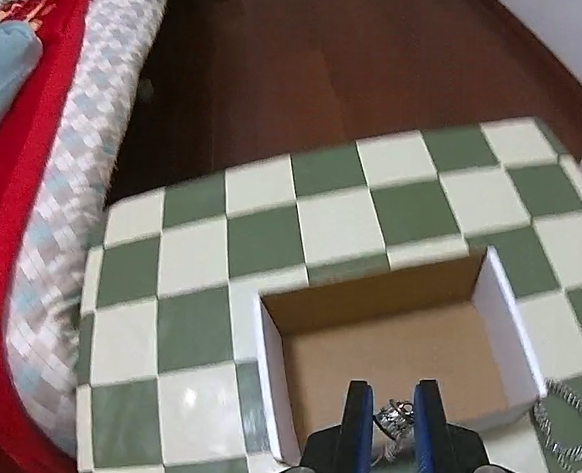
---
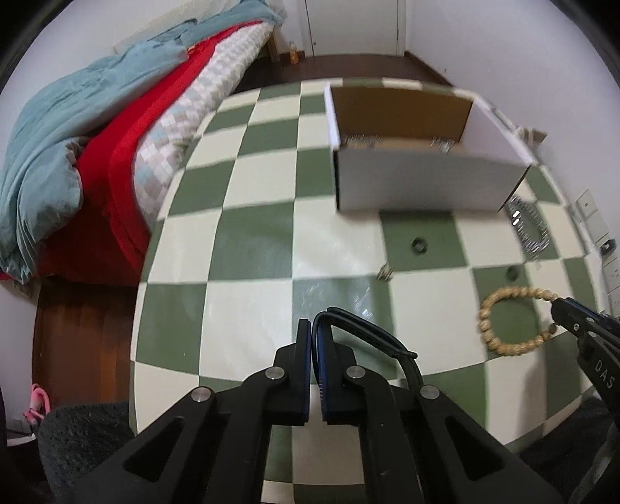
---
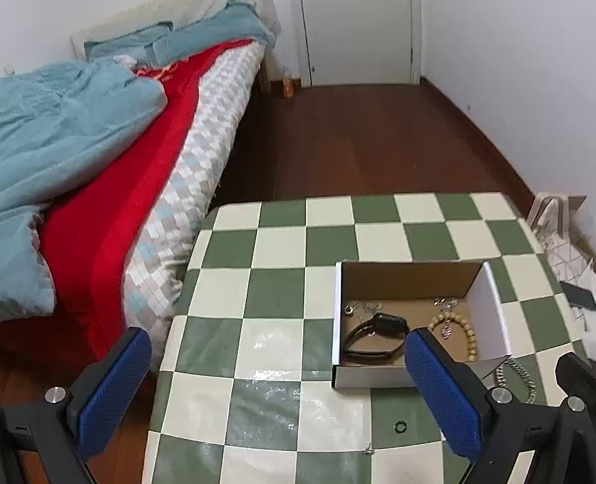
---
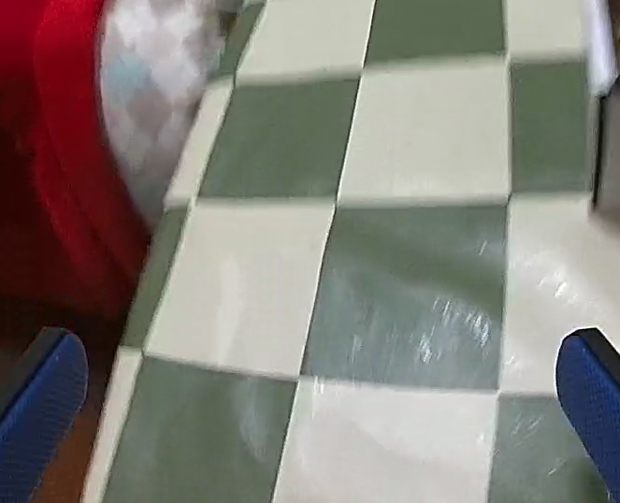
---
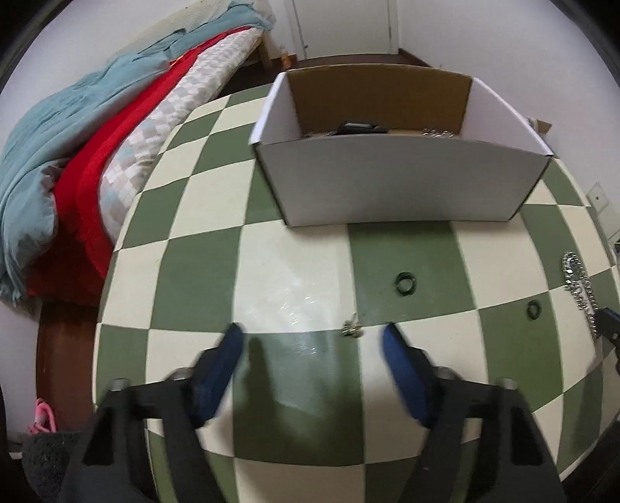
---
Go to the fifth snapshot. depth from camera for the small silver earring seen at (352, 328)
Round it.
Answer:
Relative to the camera, the small silver earring seen at (352, 328) sits at a depth of 13 cm.
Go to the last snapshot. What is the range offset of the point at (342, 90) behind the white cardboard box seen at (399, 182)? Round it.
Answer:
The depth gap between the white cardboard box seen at (399, 182) and the farther point at (342, 90) is 5 cm.
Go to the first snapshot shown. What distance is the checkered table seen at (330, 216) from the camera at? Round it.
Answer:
The camera sees the checkered table seen at (330, 216) at a depth of 44 cm.
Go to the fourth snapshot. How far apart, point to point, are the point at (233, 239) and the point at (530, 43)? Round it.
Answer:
Measured point to point, the point at (233, 239) and the point at (530, 43) are 18 cm apart.
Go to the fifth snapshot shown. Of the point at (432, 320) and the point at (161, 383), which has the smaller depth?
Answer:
In the comparison between the point at (432, 320) and the point at (161, 383), the closer to the camera is the point at (161, 383).
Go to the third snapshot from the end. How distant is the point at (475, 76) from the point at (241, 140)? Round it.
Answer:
Straight-line distance, the point at (241, 140) to the point at (475, 76): 138 cm.
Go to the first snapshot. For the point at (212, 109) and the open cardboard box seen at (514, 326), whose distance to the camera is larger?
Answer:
Checking the point at (212, 109) against the open cardboard box seen at (514, 326), the farther from the camera turns out to be the point at (212, 109).
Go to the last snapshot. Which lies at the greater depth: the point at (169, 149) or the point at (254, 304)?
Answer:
Comparing the point at (254, 304) and the point at (169, 149), the more distant object is the point at (169, 149).
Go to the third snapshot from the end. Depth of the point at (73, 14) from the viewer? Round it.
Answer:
The camera is separated from the point at (73, 14) by 144 cm.
